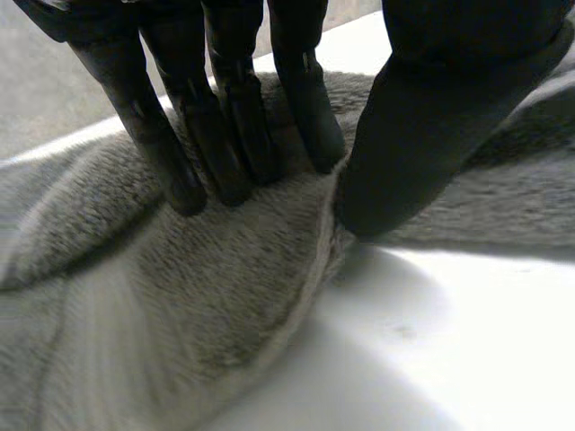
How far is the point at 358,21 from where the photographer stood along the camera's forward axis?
0.808 metres

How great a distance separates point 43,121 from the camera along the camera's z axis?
516 millimetres

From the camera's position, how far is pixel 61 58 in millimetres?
508

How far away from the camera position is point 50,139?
52.7cm

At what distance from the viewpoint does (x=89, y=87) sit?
21.20 inches

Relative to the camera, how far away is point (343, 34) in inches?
29.02

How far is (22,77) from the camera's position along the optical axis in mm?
488

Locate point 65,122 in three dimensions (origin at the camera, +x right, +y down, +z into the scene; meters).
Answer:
(-0.340, -0.146, 0.533)

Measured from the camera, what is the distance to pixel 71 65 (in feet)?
1.697

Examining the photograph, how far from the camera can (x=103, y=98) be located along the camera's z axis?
1.816 ft
